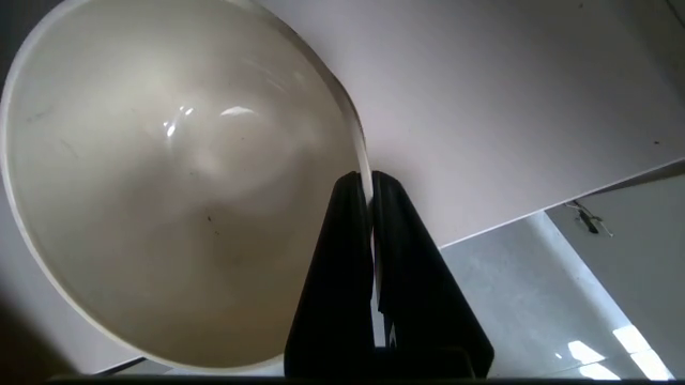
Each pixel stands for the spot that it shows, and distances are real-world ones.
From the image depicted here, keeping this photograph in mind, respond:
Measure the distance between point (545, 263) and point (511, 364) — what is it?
0.162 meters

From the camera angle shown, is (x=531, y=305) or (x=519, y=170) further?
(x=531, y=305)

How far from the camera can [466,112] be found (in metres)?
0.198

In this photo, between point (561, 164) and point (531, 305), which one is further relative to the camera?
point (531, 305)

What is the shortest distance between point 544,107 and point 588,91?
0.022 m

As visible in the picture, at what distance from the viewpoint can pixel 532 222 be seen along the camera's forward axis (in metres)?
0.536

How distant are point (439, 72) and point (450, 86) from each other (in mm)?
11

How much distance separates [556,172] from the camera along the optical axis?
179 millimetres

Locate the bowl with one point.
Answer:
[160,182]

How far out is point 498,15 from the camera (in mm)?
198

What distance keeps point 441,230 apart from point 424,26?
12.3 centimetres

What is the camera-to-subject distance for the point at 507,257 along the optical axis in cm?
53.8

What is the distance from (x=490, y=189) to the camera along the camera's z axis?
187mm

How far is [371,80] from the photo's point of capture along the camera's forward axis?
0.710ft

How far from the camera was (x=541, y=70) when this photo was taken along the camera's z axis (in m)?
0.188

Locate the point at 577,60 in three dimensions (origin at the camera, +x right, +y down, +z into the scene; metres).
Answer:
(0.126, -0.070, 0.183)

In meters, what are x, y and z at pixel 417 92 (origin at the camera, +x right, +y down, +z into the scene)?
(0.047, -0.060, 0.209)

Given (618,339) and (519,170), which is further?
(618,339)
